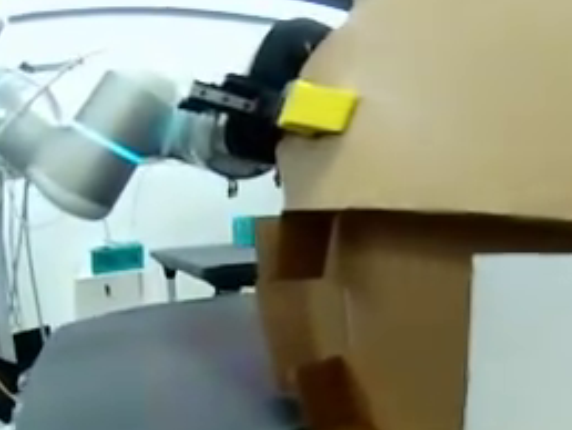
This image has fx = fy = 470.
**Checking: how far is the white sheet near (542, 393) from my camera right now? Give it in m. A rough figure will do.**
Approximately 0.09 metres.

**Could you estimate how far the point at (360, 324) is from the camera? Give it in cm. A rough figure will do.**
Somewhere near 27 centimetres.

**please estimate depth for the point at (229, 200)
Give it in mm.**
Roughly 3194 millimetres.

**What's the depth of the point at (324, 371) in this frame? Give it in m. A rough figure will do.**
0.29 metres, roughly.

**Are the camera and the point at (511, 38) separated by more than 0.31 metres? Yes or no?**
no

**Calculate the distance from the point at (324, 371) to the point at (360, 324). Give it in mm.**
About 44 millimetres, straight-line.

